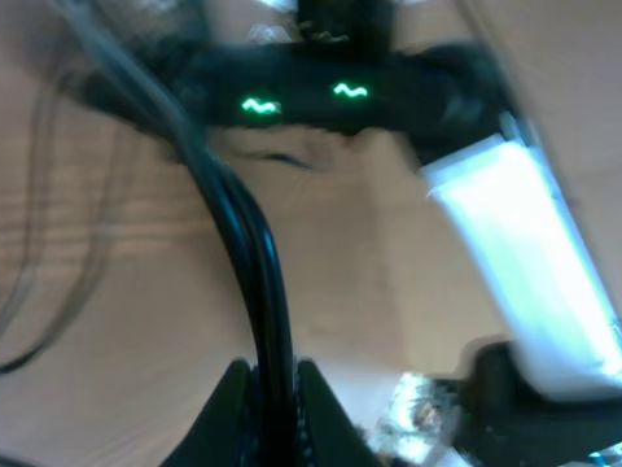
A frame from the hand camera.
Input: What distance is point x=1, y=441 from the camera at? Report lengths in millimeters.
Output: 269 mm
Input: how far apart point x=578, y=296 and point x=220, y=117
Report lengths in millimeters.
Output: 254 mm
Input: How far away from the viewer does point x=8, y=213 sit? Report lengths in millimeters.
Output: 297 mm
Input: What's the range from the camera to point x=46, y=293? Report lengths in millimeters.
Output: 312 mm
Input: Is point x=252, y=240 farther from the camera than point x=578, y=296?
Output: no
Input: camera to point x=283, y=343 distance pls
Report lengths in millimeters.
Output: 84 mm
